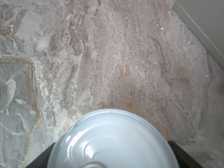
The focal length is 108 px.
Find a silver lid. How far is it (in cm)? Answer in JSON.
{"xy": [113, 147], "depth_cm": 6.3}
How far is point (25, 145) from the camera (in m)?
0.129
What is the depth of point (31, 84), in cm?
13.8
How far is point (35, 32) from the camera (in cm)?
14.7
